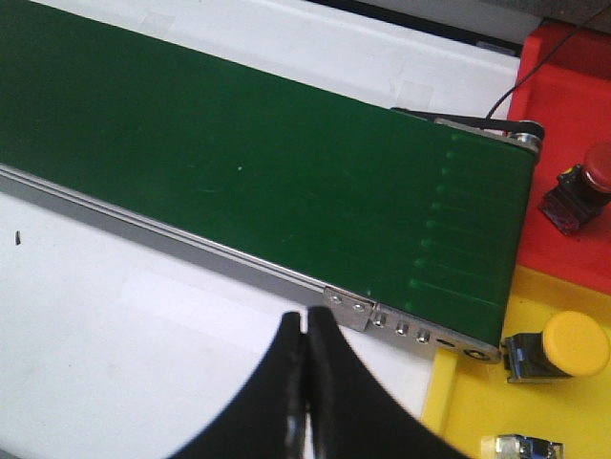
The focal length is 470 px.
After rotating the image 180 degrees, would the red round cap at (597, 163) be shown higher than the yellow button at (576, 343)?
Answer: no
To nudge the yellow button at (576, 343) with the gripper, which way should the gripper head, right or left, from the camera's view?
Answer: right
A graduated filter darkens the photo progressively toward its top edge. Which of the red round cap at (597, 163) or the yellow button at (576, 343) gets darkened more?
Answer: the red round cap
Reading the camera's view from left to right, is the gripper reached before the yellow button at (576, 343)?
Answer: yes
